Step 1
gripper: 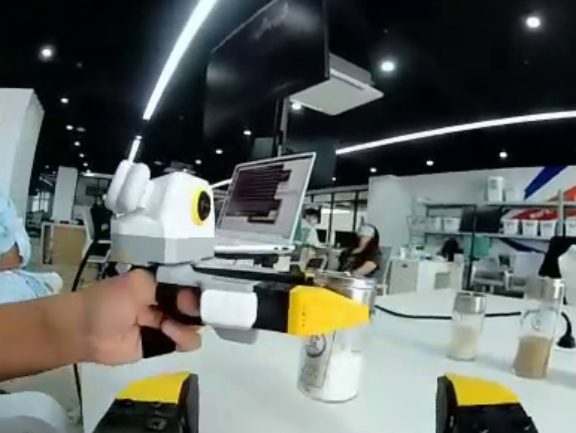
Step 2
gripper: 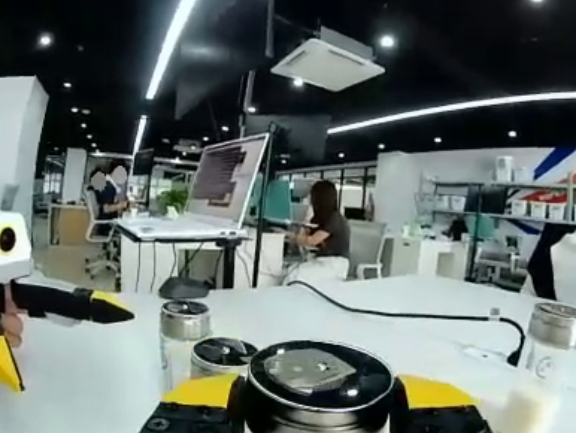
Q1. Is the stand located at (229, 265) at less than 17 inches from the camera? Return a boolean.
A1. False

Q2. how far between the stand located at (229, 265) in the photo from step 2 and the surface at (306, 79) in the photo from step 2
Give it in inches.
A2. 120.8

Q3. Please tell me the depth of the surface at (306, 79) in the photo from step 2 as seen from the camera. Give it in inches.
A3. 134.0

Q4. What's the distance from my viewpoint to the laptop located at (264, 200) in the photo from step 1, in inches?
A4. 33.1

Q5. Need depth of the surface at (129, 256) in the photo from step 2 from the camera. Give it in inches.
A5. 73.5

